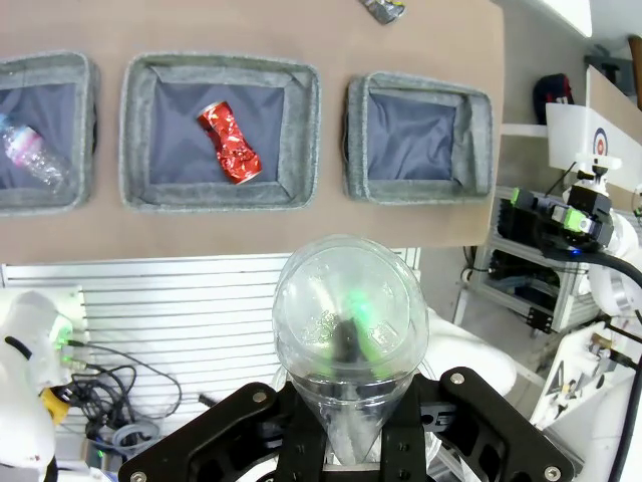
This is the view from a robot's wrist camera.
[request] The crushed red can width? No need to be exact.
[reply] 4cm
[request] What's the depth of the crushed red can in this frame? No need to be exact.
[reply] 52cm
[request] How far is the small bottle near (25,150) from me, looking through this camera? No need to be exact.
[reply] 38cm
